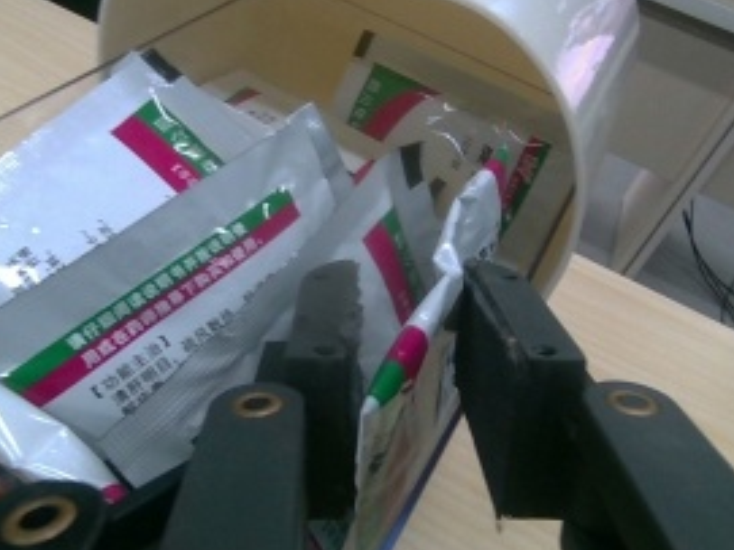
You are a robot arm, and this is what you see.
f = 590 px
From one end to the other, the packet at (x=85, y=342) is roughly 7.0 cm.
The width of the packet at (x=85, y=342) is 2.3 cm.
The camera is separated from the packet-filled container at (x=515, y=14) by 11.1 cm.
